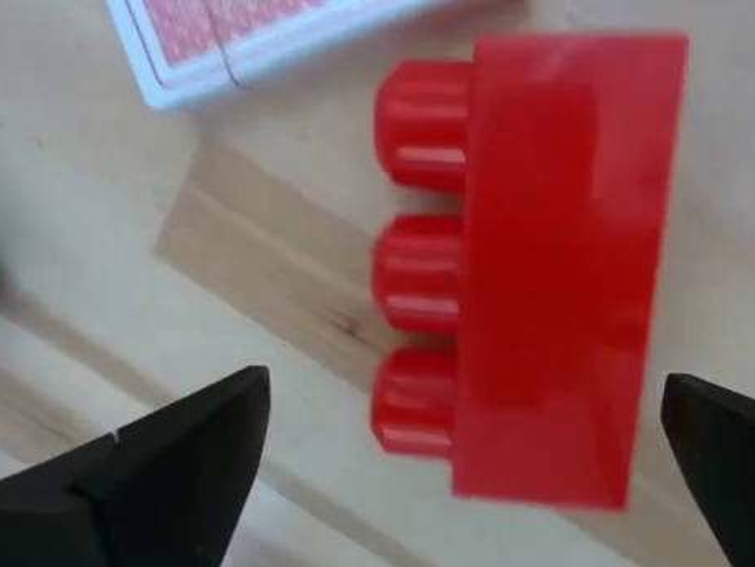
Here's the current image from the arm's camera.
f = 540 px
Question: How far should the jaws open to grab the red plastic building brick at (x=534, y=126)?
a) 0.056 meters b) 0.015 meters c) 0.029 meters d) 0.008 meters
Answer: a) 0.056 meters

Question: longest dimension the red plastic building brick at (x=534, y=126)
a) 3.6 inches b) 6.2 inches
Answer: a) 3.6 inches

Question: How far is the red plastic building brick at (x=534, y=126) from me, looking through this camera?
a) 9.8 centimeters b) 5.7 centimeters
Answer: a) 9.8 centimeters

